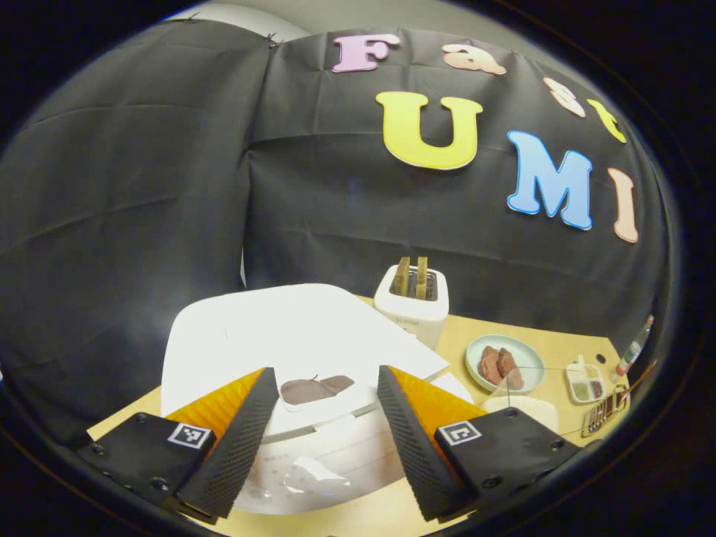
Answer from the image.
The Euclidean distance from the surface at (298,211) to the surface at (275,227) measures 0.128 m.
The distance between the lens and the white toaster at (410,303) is 0.414 m.
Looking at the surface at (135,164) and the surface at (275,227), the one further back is the surface at (275,227).
